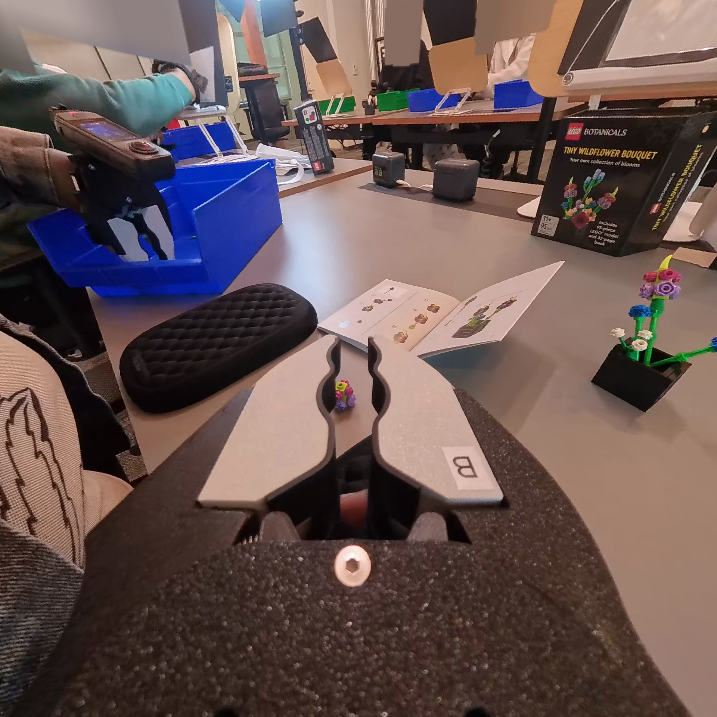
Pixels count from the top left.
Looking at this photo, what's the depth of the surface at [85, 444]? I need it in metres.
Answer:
0.275 m.
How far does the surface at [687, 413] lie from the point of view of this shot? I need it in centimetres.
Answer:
20.0 cm.
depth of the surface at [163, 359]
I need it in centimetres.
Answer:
26.8 cm.
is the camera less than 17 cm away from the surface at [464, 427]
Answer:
Yes.
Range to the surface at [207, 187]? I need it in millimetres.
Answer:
549 mm.
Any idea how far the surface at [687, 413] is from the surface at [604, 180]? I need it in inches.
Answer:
10.9 in.
